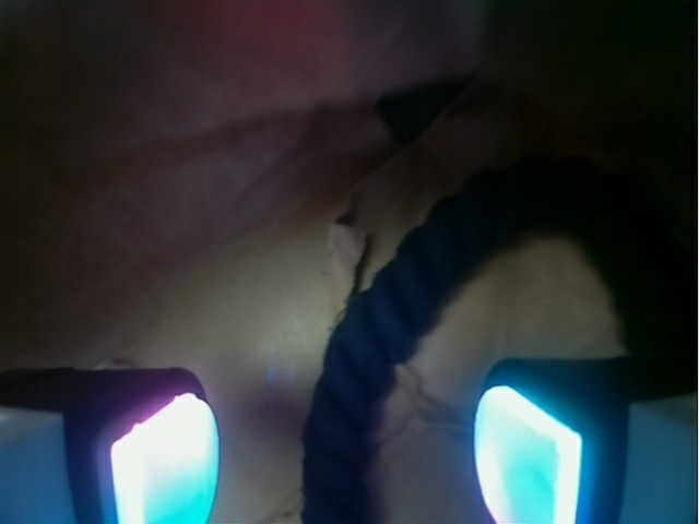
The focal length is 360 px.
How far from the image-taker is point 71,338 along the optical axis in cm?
10.4

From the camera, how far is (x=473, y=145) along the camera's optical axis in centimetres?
9.7

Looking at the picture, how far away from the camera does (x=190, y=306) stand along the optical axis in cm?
10.8

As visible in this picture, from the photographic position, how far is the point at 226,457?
0.101 metres

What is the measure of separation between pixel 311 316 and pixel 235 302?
0.023 m

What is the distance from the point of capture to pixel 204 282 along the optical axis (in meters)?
0.107

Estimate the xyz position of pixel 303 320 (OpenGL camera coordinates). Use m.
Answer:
(-0.008, -0.015, -0.105)

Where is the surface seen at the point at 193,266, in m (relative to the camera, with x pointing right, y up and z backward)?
(-0.041, 0.000, -0.107)

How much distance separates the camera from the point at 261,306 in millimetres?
107

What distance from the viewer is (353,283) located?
10.3cm

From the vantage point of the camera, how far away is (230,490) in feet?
0.330

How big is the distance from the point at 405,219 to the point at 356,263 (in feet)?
0.060

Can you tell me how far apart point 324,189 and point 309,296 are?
0.032 m

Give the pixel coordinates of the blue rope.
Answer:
[360,371]
